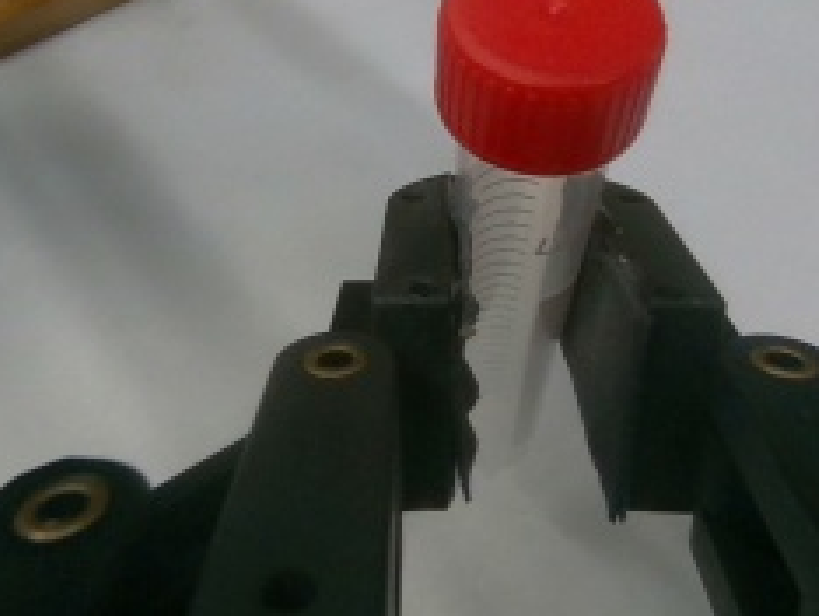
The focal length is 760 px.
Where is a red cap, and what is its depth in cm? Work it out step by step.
Location: (551, 15)
Endpoints: (439, 59), (659, 59)
Apparent size = 659 - 439 = 220 px
Actual size ≈ 1.6 cm
Depth = focal length · actual size / apparent size = 760 · 1.6 / 220 = 5.5 cm
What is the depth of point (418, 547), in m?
0.185
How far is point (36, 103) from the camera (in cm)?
29.3
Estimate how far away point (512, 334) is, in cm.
8.8
